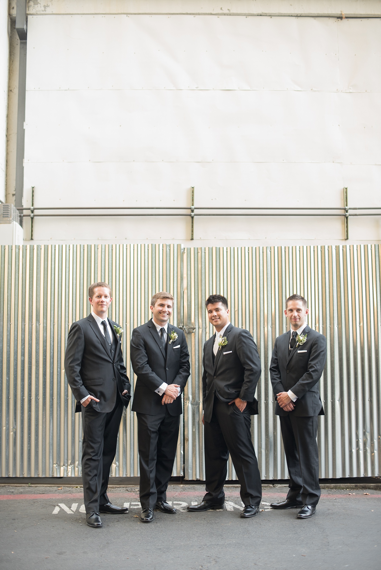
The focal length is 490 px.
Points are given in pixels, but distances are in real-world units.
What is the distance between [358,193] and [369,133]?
3.34 ft

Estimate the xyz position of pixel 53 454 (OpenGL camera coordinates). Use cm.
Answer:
(-155, -192, -559)

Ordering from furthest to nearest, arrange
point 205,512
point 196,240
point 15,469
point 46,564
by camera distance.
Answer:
point 196,240 > point 15,469 > point 205,512 > point 46,564

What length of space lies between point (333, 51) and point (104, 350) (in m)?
6.45

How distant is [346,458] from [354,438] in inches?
9.5

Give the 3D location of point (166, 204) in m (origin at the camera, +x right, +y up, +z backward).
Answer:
(-0.37, 1.26, -7.74)

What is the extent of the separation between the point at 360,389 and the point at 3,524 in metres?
3.90

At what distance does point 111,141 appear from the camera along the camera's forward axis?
7777mm

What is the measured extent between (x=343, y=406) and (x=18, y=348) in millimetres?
3777

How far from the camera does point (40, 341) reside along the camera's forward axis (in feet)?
18.6

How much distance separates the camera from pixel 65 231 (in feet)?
25.3

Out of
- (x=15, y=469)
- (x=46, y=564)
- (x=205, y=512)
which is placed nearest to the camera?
(x=46, y=564)

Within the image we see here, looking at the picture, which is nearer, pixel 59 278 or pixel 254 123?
pixel 59 278

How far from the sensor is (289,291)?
5766 millimetres

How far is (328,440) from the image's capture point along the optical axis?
5613mm

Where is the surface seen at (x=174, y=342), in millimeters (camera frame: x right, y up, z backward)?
(-152, -566, -4820)

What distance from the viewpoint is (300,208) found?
7.74 meters

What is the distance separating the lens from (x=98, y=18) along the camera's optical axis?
7.99 meters

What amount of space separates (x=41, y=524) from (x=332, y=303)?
3780 millimetres

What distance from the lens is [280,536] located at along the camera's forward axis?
13.1ft

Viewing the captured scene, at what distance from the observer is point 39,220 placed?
303 inches

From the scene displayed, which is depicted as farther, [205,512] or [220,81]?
[220,81]

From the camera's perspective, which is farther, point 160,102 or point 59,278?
point 160,102
